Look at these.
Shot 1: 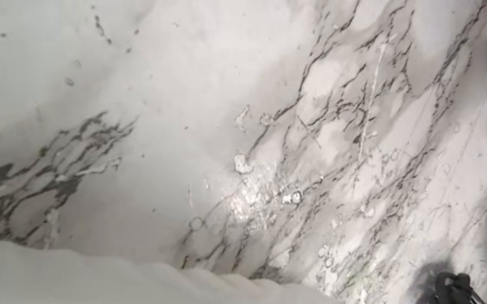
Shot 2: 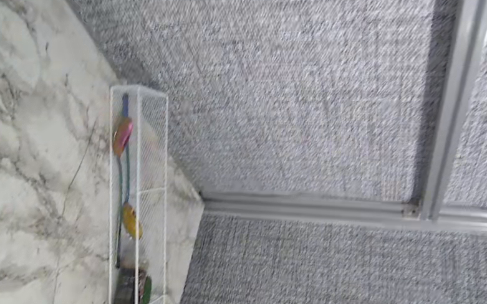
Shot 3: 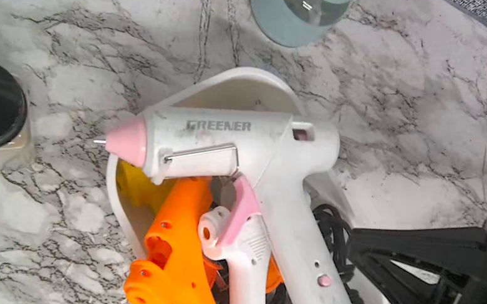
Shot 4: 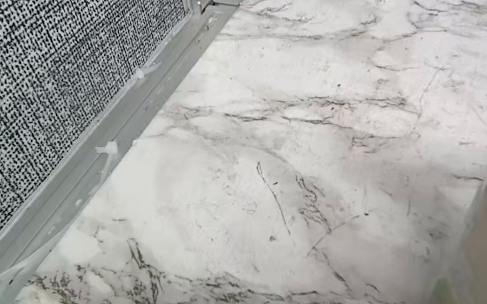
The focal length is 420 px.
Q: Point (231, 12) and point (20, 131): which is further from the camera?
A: Point (231, 12).
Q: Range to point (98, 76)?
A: Approximately 37.1 centimeters.
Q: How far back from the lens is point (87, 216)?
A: Approximately 24.3 centimeters.
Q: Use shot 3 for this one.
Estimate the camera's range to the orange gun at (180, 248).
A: Approximately 25.6 centimeters.
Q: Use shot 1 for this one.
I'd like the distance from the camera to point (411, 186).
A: Approximately 21.8 centimeters.
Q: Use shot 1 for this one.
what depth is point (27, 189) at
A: Approximately 11.2 centimeters.
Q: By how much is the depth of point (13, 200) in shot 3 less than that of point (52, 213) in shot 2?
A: 19.8 centimeters.
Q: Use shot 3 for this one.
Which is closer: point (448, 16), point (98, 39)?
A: Point (98, 39).
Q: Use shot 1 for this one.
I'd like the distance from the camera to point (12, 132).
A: Approximately 10.7 centimeters.
